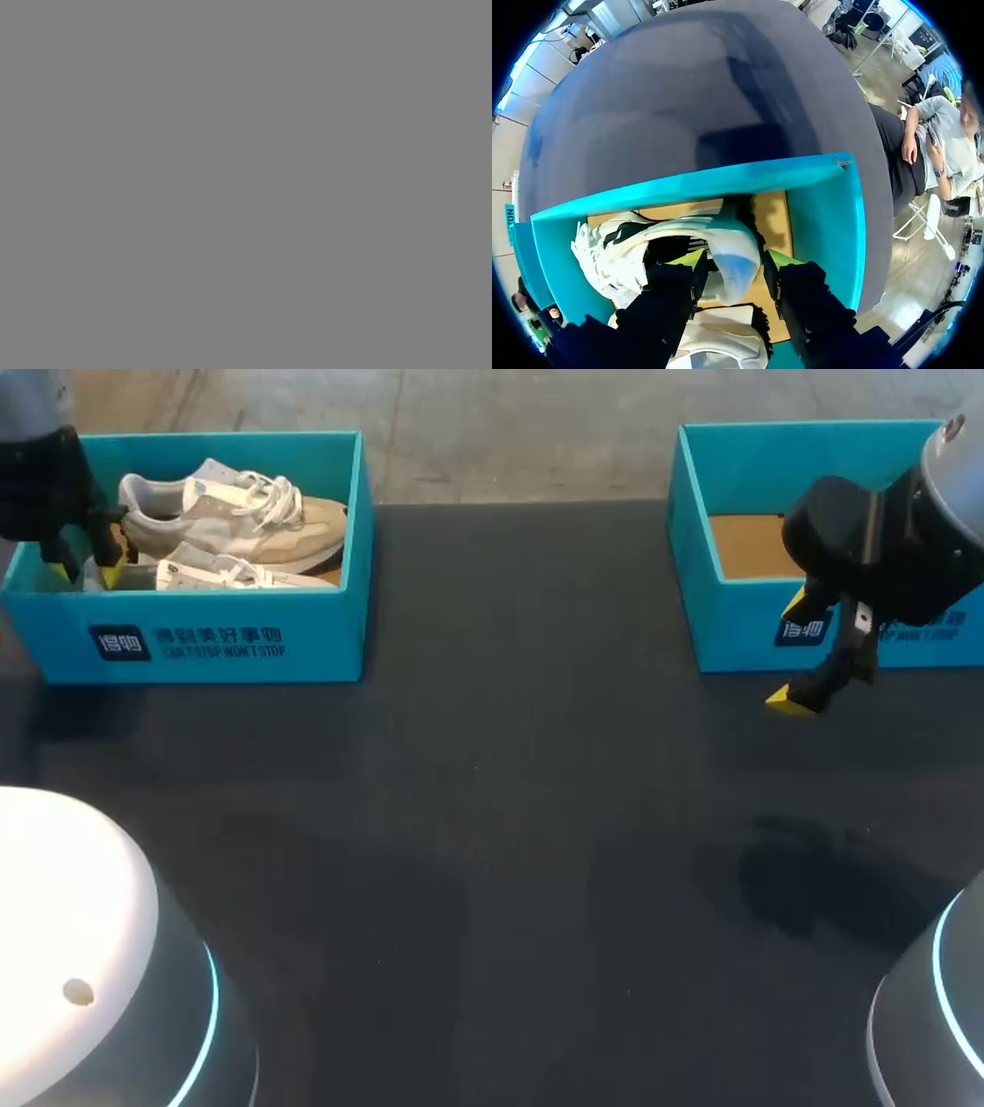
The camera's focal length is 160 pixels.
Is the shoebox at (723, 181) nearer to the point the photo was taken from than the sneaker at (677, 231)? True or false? True
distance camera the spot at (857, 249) 72 mm
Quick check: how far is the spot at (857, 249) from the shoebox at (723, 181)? 88 mm
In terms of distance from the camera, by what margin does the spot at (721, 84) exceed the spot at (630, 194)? 150 mm
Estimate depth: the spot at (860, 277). 69 mm
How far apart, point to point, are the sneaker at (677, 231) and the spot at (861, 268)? 136 mm
